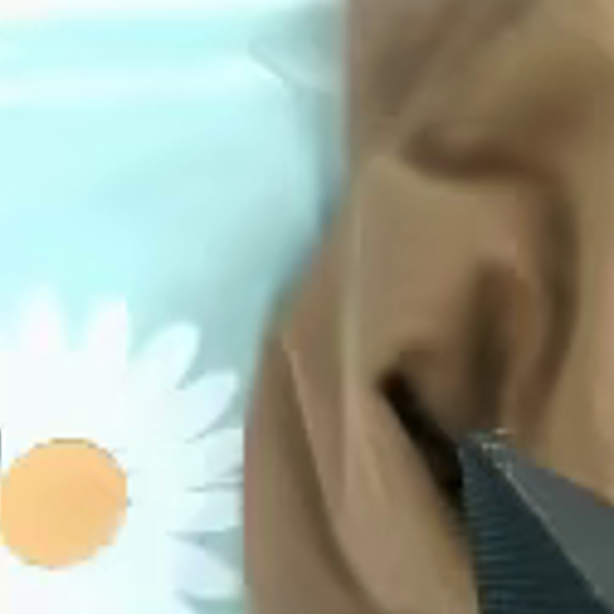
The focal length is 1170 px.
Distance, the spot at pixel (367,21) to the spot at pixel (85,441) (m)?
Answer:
The straight-line distance between the spot at pixel (367,21) and the spot at pixel (85,441) is 0.143 m.
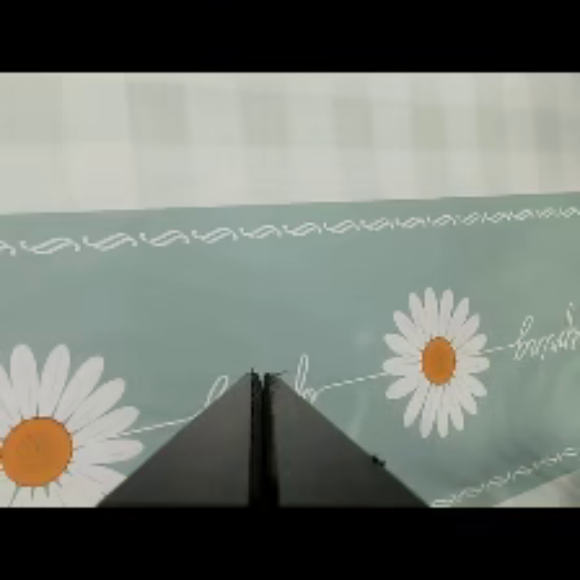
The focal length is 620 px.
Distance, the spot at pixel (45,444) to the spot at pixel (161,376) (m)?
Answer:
The straight-line distance between the spot at pixel (45,444) and the spot at pixel (161,376) is 0.077 m.
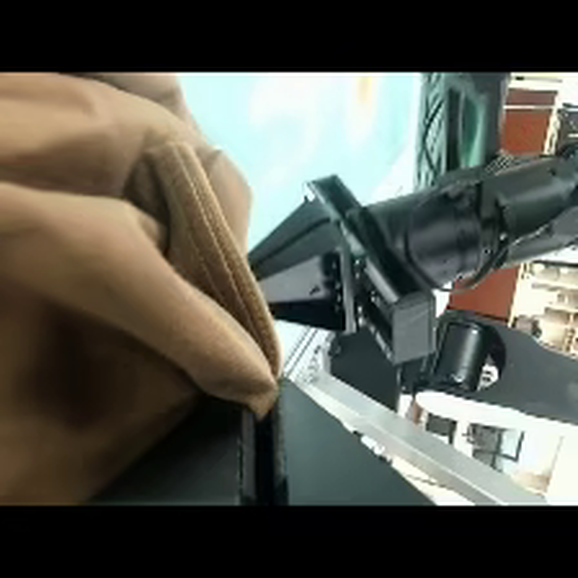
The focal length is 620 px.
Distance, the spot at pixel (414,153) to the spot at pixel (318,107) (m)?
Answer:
The straight-line distance between the spot at pixel (414,153) and the spot at pixel (318,107) is 0.358 m.
